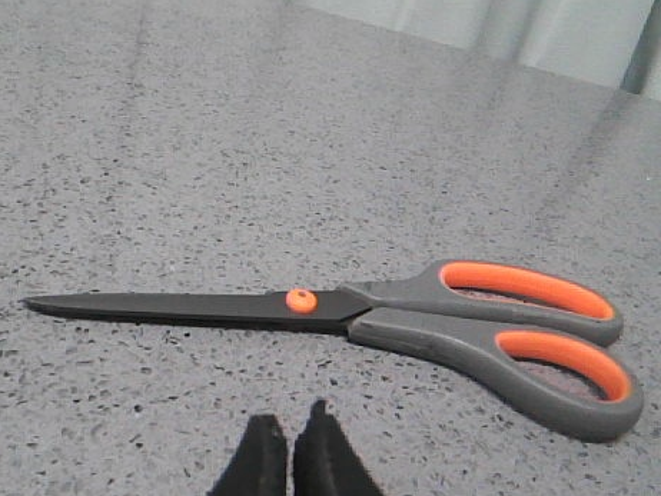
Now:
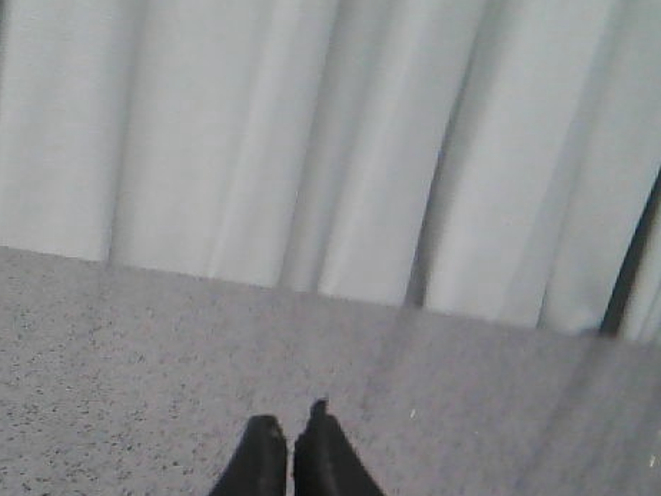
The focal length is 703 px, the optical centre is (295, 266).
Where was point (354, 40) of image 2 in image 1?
out of view
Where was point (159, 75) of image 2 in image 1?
out of view
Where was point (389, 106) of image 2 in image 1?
out of view
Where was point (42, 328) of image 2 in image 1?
[226, 37]
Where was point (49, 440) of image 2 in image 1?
[246, 123]
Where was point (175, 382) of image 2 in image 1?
[373, 103]
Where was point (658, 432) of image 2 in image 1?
out of view
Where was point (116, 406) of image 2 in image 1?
[313, 111]
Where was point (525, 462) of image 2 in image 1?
out of view
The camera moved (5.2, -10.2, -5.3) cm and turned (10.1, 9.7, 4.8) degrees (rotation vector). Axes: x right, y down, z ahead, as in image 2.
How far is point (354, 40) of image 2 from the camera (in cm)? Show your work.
In image 1: out of view, so can't triangulate
Estimated depth ≈ 62.0 cm
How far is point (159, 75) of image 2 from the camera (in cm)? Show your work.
In image 1: out of view, so can't triangulate
Estimated depth ≈ 60.1 cm
